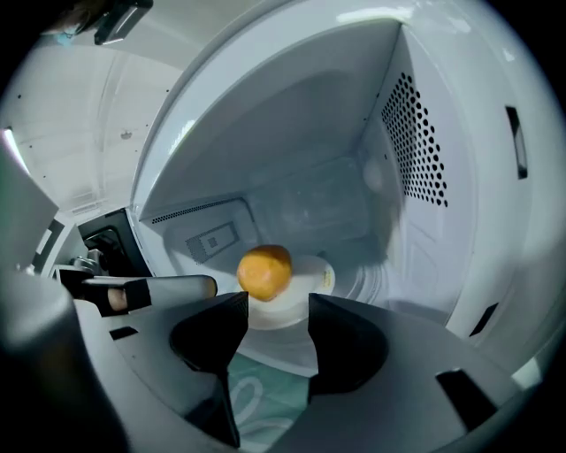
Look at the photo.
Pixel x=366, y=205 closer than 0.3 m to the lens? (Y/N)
Y
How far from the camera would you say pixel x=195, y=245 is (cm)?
23.7 cm
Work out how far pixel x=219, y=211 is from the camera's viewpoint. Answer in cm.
29.1 cm
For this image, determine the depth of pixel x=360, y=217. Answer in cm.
26.3 cm
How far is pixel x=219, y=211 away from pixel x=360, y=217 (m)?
0.314 m
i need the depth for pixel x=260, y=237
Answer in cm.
37.6 cm
